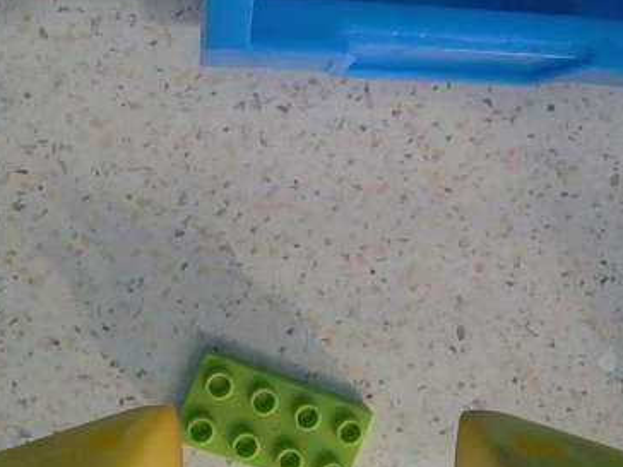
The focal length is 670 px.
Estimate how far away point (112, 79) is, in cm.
22.4
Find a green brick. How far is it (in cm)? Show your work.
Position in the image: (281, 421)
Endpoints: (187, 391), (357, 453)
Span in the image = sqrt((357 - 187)^2 + (453 - 391)^2) = 181 px
Physical span ≈ 6.3 cm
Distance = focal length * physical span / span in the image = 670 * 6.3 / 181 = 23.3 cm
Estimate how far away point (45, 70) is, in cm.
22.0
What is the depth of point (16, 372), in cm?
22.1
